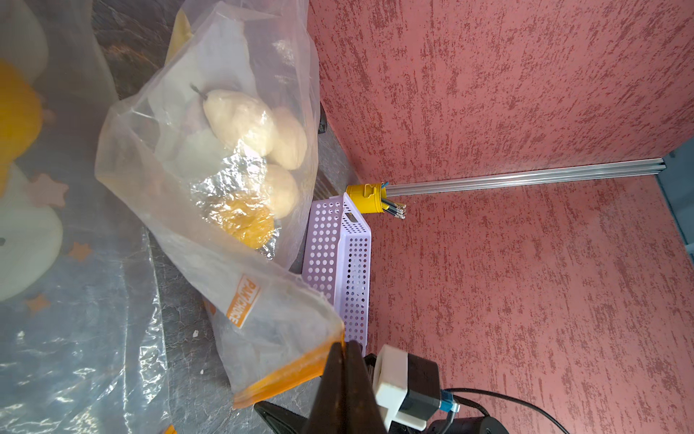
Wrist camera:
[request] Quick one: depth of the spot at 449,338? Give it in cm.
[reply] 79.5 centimetres
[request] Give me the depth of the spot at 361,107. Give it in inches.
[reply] 25.7 inches
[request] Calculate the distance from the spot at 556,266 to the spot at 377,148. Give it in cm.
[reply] 66.7 centimetres
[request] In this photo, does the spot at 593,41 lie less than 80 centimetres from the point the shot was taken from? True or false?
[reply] True
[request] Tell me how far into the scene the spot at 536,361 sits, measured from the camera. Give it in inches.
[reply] 27.8 inches
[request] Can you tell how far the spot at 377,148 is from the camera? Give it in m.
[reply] 0.802 metres
